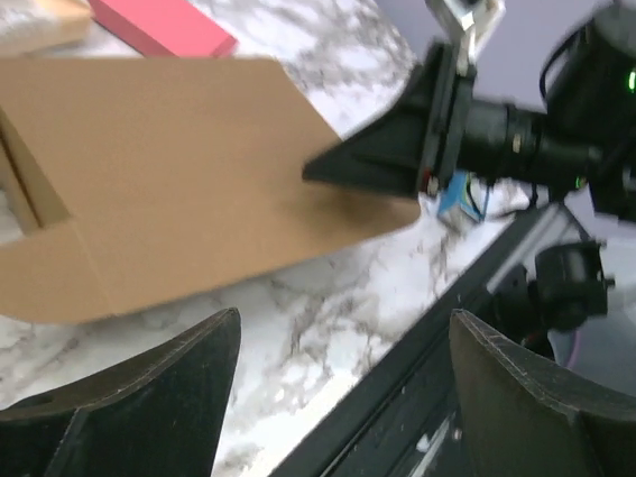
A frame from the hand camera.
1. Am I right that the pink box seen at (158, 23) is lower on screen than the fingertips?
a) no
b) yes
a) no
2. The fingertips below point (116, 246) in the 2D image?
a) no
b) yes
b) yes
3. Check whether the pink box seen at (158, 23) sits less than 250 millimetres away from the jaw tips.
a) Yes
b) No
b) No
